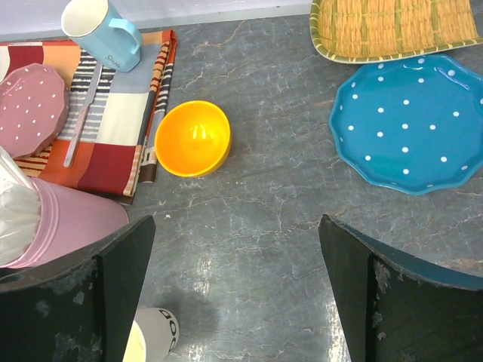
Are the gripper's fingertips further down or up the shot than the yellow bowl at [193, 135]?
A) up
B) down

B)

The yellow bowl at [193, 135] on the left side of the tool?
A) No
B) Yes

B)

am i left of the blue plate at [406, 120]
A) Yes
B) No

A)

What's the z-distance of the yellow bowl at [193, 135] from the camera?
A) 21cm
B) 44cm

B)

